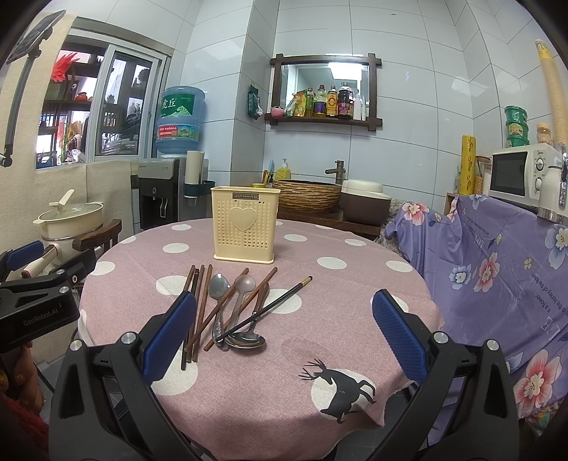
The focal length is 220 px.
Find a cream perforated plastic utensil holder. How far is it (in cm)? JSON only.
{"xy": [243, 212], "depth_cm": 43.5}
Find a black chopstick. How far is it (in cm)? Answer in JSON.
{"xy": [304, 282], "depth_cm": 38.6}
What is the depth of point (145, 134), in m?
1.04
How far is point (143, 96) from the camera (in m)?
0.97
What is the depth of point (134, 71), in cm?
85.1
